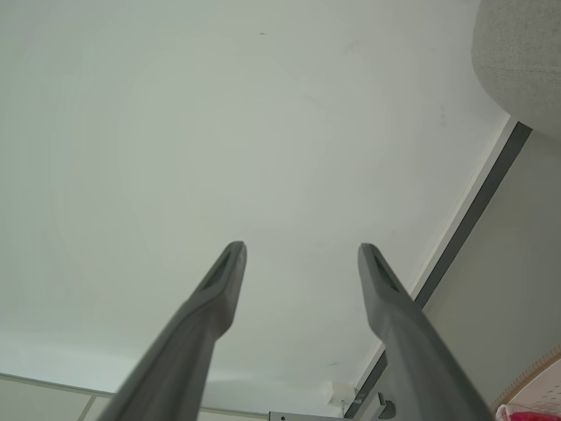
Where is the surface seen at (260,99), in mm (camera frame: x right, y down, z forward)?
(-37, -216, 578)

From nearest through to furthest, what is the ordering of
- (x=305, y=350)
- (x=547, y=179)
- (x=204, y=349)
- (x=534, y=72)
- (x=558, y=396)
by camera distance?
(x=204, y=349)
(x=534, y=72)
(x=558, y=396)
(x=547, y=179)
(x=305, y=350)

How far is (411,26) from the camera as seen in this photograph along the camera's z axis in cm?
50.6

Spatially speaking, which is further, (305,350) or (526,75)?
(305,350)

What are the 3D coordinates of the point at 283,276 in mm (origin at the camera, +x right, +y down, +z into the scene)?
(9, 180, 772)

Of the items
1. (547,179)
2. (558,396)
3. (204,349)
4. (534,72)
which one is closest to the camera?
(204,349)

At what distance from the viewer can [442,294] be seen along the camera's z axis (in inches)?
28.88

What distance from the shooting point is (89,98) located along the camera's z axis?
0.590 m

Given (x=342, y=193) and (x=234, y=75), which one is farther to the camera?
(x=342, y=193)

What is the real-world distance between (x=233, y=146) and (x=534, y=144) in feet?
2.072

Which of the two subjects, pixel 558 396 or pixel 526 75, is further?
pixel 558 396

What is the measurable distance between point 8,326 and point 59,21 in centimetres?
90.0

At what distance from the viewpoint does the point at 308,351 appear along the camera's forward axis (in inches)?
35.76

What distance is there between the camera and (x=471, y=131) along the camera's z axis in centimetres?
57.7

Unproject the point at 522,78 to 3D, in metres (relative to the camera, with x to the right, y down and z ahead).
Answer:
(0.222, -0.123, 0.245)

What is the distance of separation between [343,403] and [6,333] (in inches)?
44.78

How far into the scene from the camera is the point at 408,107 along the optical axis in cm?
56.6

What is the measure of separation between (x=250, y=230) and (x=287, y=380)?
2.079 feet

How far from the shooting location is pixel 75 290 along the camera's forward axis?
2.673ft

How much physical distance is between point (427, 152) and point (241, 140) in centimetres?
40.0

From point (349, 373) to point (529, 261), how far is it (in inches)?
27.70

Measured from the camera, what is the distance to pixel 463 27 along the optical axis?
0.500m

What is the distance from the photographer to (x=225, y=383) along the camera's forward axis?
1002 millimetres
